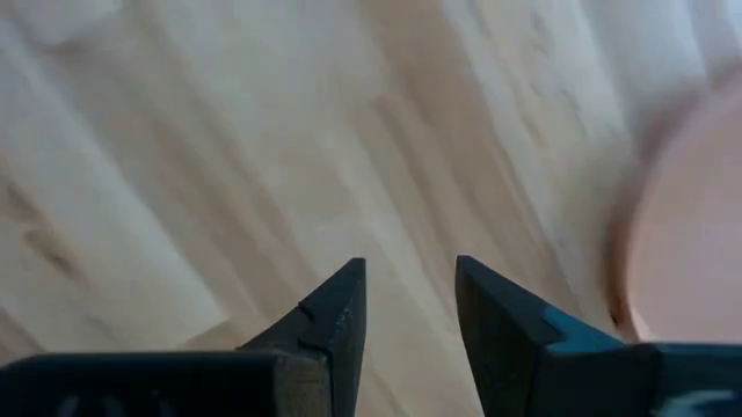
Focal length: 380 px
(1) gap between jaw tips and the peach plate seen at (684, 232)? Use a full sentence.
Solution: Measured from the fingertips, the peach plate seen at (684, 232) is 17.9 cm away.
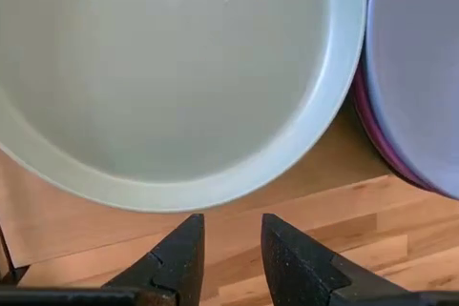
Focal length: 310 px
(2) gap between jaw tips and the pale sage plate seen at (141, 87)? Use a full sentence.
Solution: Measured from the fingertips, the pale sage plate seen at (141, 87) is 9.5 cm away.
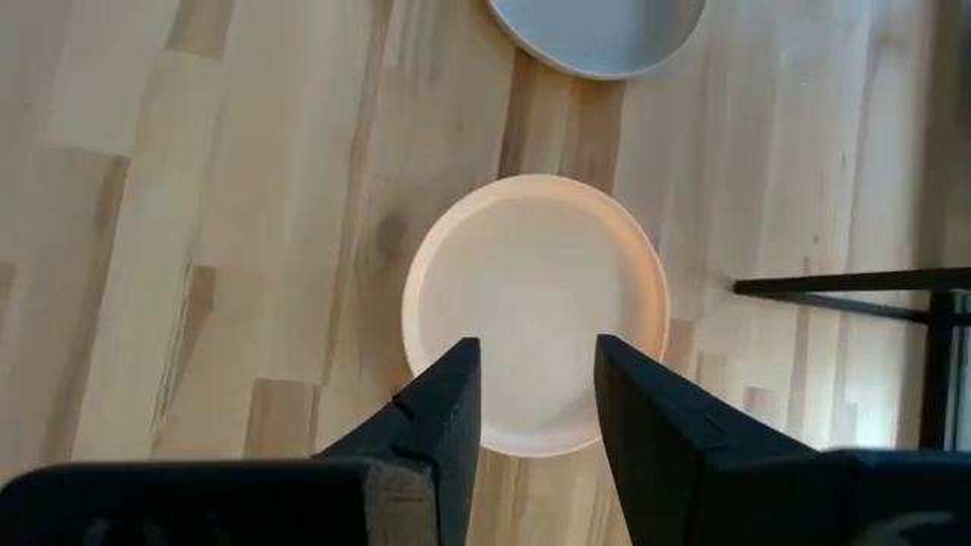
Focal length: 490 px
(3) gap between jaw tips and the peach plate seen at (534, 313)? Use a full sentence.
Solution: Measured from the fingertips, the peach plate seen at (534, 313) is 23.7 cm away.
